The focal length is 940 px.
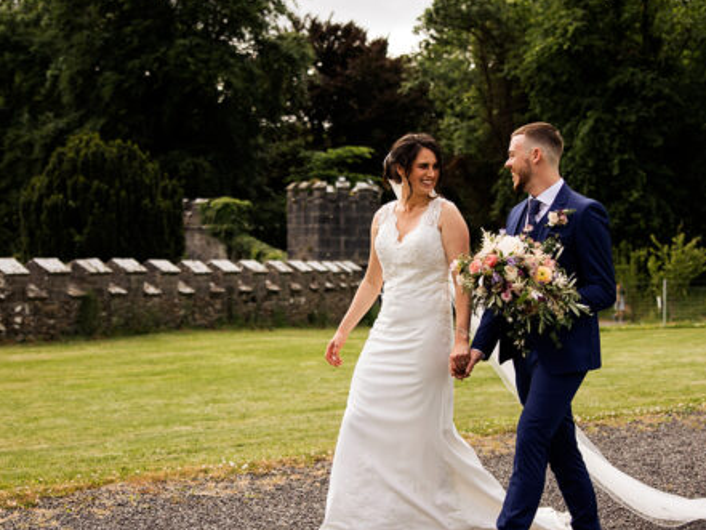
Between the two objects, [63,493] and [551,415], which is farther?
[63,493]

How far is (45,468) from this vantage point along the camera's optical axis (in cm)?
666

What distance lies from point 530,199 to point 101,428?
5.27 m

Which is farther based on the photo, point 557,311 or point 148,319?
point 148,319

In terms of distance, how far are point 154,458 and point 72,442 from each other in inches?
45.5

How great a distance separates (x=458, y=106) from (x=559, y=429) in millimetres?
36420

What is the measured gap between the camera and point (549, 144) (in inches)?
177

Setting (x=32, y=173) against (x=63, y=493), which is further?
(x=32, y=173)

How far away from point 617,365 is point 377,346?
31.3 ft

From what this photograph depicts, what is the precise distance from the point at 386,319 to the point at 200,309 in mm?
13486

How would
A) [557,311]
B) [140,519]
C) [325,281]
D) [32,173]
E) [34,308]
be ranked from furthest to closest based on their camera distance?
[32,173] > [325,281] > [34,308] > [140,519] > [557,311]

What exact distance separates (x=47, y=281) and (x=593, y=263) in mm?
12239

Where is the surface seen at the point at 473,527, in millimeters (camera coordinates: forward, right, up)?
(4719, 603, -1319)

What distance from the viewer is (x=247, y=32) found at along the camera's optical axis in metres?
34.8

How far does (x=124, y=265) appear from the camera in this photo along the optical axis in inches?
649

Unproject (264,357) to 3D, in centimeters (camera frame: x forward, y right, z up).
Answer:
(1392, -130, -138)

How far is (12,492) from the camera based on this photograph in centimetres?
569

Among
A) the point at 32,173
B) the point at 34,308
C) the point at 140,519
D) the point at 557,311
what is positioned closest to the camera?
the point at 557,311

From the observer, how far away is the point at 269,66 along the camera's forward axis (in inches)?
1384

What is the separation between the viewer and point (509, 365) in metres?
5.06

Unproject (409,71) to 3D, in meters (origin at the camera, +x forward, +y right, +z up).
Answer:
(42.57, 2.52, 8.72)

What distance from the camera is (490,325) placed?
14.8 feet

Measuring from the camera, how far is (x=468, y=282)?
438cm
